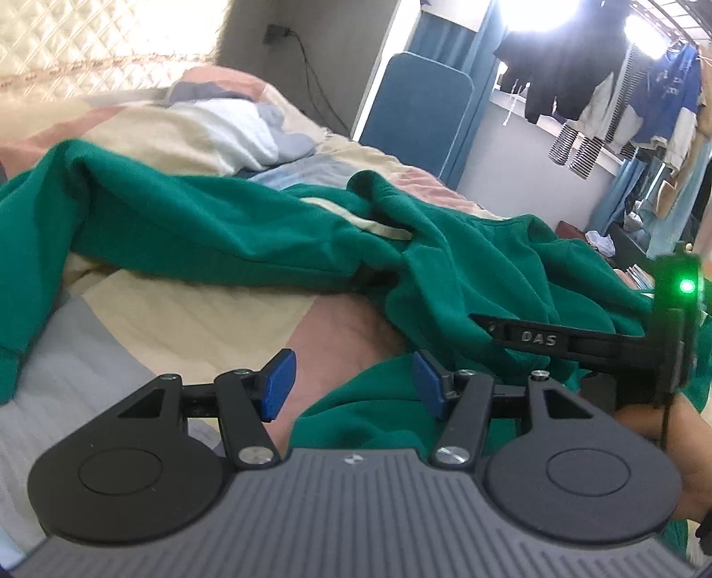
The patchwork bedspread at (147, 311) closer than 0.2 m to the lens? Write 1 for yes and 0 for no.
0
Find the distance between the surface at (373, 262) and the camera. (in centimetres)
Relative to the camera, the surface at (373, 262) sits at a depth of 30.1 cm.
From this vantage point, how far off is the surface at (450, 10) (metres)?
Relative to the camera, the surface at (450, 10) sits at a depth of 1.506 m.
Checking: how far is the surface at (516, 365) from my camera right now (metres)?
In camera coordinates, the surface at (516, 365) has a depth of 0.227 m.
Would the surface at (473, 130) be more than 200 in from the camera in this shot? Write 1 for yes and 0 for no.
0
